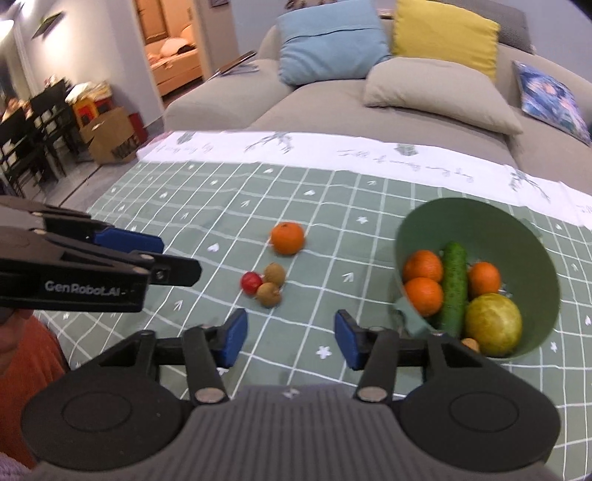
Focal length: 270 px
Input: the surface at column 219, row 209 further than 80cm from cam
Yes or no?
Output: no
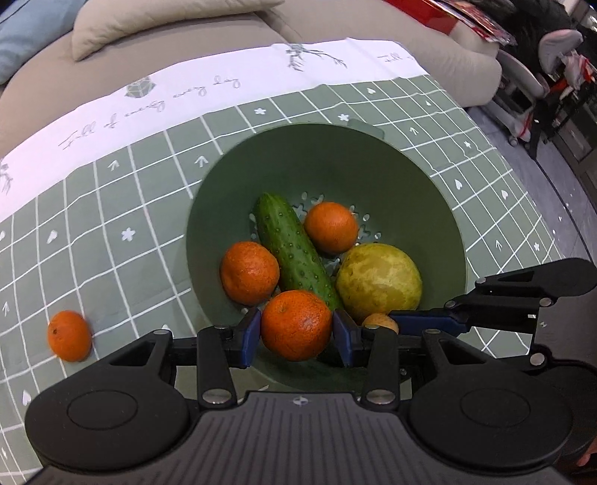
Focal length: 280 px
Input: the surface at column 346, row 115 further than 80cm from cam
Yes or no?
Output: no
